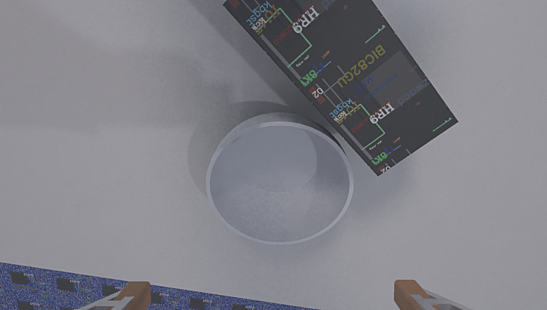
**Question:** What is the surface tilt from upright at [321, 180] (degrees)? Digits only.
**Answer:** 40

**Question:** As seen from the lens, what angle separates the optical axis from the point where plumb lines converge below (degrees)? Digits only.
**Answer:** 29

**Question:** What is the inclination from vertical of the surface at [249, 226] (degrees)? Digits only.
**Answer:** 5

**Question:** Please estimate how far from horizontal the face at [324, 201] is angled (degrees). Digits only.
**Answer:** 69

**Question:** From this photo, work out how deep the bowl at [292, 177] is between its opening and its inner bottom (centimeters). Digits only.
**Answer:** 4.8

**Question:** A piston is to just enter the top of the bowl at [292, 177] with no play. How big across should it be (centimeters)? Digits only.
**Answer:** 11.1

